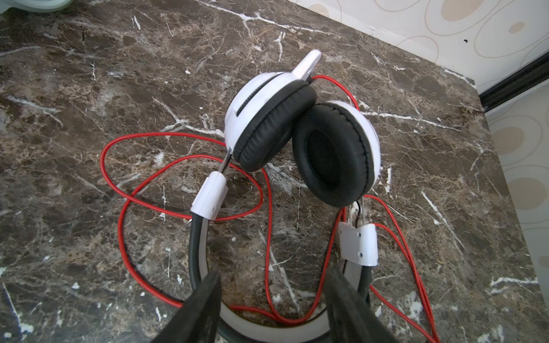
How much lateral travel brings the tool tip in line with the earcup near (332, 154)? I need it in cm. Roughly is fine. right by 6 centimeters
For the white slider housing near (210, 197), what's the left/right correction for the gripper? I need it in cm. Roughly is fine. left by 5 centimeters
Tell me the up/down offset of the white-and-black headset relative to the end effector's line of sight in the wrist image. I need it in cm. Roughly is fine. up by 6 centimeters
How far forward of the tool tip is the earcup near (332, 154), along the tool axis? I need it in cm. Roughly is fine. approximately 10 centimeters
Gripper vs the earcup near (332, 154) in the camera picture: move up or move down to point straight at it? up
